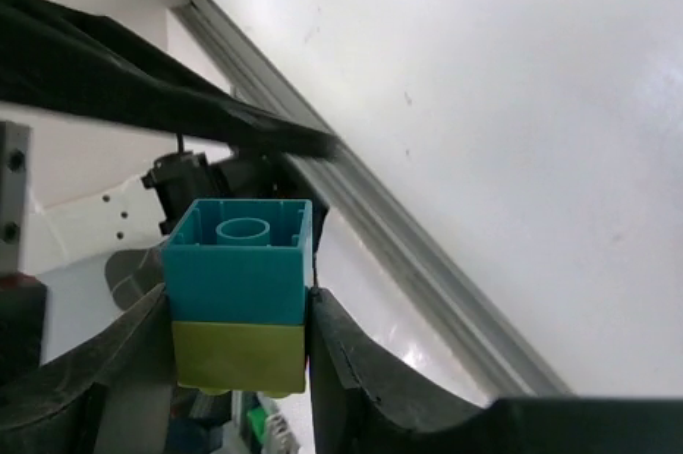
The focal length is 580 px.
Operator: Assess: is the two-coloured lego near column 239, row 300 too wide for a finger spread of 0.069 meters? Reply YES or NO.
Robot: NO
Operator: If the robot picked up the aluminium rail near column 399, row 242, would it need to carry it left or right to reach the two-coloured lego near column 239, row 300?
Robot: left
Operator: quick depth q: does the two-coloured lego near column 239, row 300 need to go farther from the cam or closer to the cam to get to the aluminium rail near column 399, row 242?
Robot: farther
